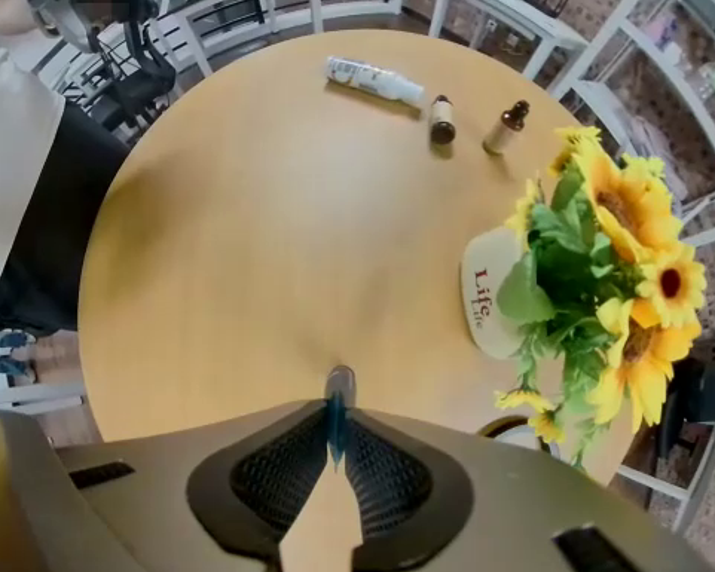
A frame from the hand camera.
<question>Work out how far the surface at column 491, row 176 is from the camera's viewpoint.
[1] 4.8 in
[2] 40.9 in
[3] 20.0 in
[4] 9.8 in</question>
<answer>4</answer>
<question>Is it the case that the surface at column 394, row 168 lies farther from the camera than the surface at column 518, row 308?
[1] Yes
[2] No</question>
<answer>1</answer>
<question>Depth reading at the surface at column 379, row 119?
[1] 7.1 in
[2] 10.0 in
[3] 5.0 in</question>
<answer>2</answer>
<question>Which one is less deep in the scene, the surface at column 275, row 373 or the surface at column 399, row 242?
[1] the surface at column 399, row 242
[2] the surface at column 275, row 373</question>
<answer>2</answer>
<question>Along the viewing direction, how far away is the surface at column 379, row 248?
[1] 32.1 in
[2] 16.7 in
[3] 61.6 in
[4] 8.7 in</question>
<answer>4</answer>
<question>Please estimate how far the surface at column 491, row 176 lies from the surface at column 379, row 119.
[1] 6.3 in
[2] 1.6 in
[3] 12.2 in
[4] 3.2 in</question>
<answer>1</answer>
<question>How far is the surface at column 275, row 373 located from the surface at column 399, row 242?
[1] 6.9 in
[2] 12.9 in</question>
<answer>1</answer>
